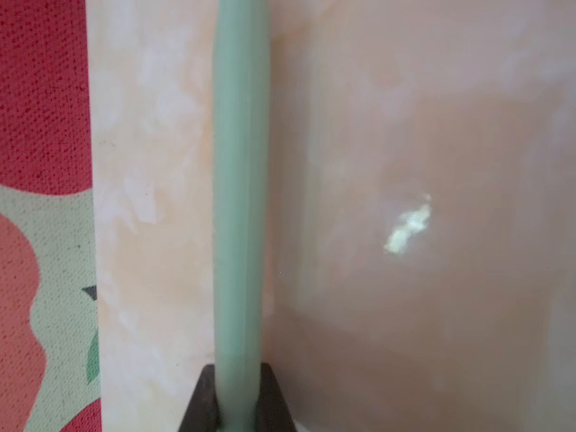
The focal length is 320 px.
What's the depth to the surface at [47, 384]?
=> Roughly 7.6 inches from the viewpoint.
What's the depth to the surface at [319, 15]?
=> Roughly 2.9 inches from the viewpoint.
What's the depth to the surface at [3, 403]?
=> Roughly 6.7 inches from the viewpoint.
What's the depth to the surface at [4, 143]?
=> Roughly 5.9 inches from the viewpoint.
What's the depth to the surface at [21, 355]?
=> Roughly 6.9 inches from the viewpoint.
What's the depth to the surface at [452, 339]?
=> Roughly 3.0 inches from the viewpoint.
